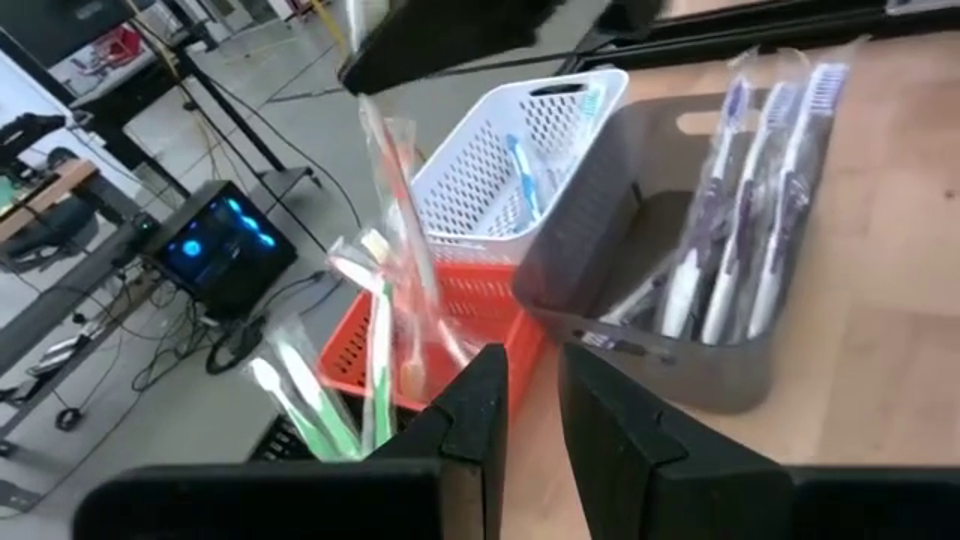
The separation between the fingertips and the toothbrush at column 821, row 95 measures 0.268 m.
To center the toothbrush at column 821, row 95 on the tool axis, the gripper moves 0.178 m to the right and 0.058 m up.
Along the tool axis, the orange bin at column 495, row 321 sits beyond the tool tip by 0.238 m.
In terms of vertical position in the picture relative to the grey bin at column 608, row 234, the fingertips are further down.
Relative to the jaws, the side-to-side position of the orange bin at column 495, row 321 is 0.002 m to the left.
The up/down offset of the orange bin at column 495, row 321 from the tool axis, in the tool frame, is 0.104 m down.
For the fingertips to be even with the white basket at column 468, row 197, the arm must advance 0.353 m.
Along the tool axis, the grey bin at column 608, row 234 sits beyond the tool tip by 0.260 m.
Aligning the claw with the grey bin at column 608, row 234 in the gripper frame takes 0.083 m to the right and 0.042 m down.
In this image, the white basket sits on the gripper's left.
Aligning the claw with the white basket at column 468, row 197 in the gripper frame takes 0.026 m to the left and 0.031 m down.
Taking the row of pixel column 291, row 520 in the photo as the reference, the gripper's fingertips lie above it.
